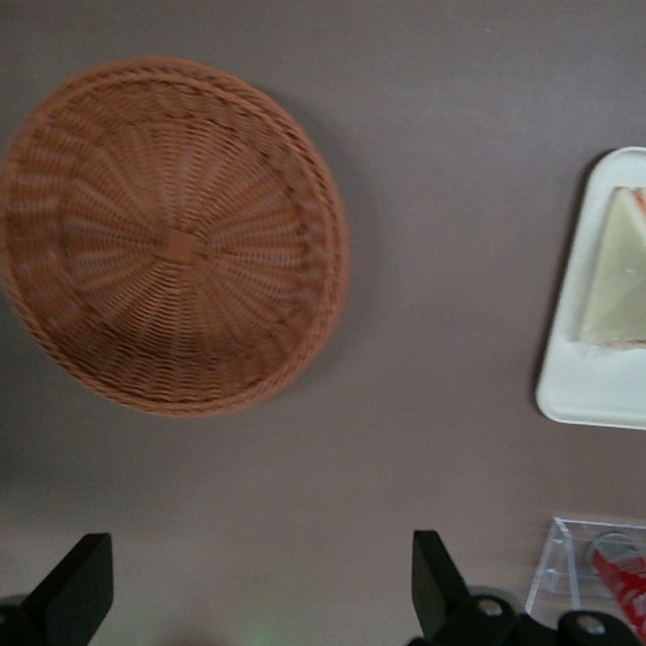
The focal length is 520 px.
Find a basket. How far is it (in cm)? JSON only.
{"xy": [168, 228], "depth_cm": 45.7}
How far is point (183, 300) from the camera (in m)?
0.480
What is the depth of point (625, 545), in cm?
58.1
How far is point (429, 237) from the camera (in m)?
0.477
